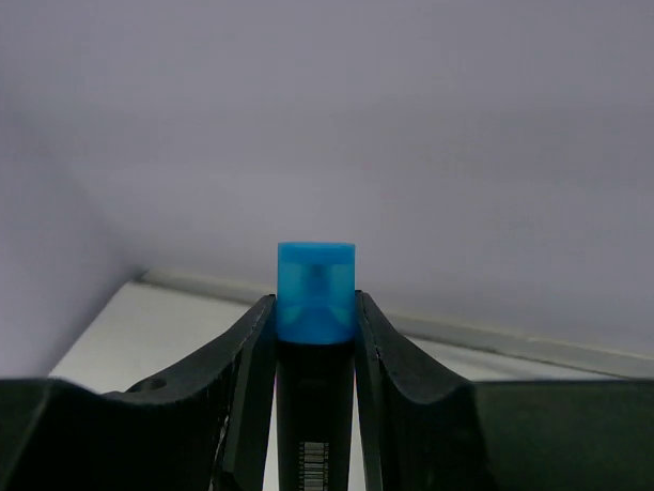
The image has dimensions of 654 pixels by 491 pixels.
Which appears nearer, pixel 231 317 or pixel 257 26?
pixel 257 26

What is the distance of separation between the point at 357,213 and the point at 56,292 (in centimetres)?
47.4

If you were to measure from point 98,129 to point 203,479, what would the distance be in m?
0.541

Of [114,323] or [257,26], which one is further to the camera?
[114,323]

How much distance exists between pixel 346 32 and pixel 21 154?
48.0 cm

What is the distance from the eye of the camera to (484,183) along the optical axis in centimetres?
37.9

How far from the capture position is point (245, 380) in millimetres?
79

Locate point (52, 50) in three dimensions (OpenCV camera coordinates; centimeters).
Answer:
(-28.8, -20.4, 44.3)

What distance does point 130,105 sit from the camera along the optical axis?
0.460m

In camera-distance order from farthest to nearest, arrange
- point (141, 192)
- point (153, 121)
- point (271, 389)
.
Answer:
point (141, 192), point (153, 121), point (271, 389)

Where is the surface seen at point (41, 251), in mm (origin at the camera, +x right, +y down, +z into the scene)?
(-404, 9, 594)

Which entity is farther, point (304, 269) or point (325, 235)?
point (325, 235)

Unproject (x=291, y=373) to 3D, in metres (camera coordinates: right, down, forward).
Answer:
(-0.010, 0.037, 0.120)

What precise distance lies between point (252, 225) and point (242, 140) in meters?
0.124

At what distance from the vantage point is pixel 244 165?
0.466 metres

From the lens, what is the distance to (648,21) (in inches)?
10.26

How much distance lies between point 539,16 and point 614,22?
1.79 inches

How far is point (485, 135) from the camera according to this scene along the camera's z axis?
13.70 inches

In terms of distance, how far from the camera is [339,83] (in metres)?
0.360

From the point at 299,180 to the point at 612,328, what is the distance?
1.223ft

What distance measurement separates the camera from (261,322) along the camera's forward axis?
0.113 meters

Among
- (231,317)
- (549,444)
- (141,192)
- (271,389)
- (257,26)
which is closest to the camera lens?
(549,444)

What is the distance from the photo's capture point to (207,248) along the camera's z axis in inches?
23.75
